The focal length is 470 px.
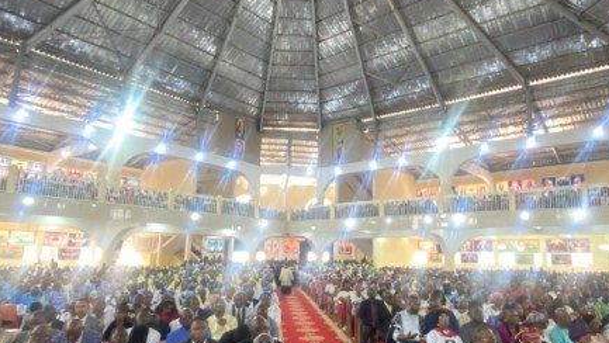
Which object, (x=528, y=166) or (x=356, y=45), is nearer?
(x=356, y=45)

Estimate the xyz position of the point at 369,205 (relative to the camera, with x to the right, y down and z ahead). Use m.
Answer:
(2.98, 1.56, 20.90)

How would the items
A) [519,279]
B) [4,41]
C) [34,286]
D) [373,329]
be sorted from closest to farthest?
[373,329]
[34,286]
[519,279]
[4,41]

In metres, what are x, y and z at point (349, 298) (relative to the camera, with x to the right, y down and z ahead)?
(1.08, 2.96, 10.73)

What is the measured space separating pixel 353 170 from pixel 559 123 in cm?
955

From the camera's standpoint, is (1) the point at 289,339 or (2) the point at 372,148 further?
(2) the point at 372,148

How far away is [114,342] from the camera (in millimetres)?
4659

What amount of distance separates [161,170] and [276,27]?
10193mm

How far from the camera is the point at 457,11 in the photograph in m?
16.6

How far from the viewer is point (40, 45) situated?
1762 centimetres

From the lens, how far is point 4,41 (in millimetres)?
16555

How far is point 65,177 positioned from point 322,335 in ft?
33.9

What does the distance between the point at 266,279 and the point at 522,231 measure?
919cm

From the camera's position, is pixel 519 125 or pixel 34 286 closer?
pixel 34 286

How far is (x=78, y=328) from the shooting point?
217 inches

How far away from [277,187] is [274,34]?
11.1 m

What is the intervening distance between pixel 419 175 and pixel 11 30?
20.0 m

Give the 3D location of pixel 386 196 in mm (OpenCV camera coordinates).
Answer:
(4544, 1364, 25390)

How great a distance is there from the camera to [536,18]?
16.1 m

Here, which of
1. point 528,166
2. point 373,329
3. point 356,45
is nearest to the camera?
point 373,329

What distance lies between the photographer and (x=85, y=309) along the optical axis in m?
6.44

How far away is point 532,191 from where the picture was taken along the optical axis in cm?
1590

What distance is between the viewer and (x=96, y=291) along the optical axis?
9681 millimetres
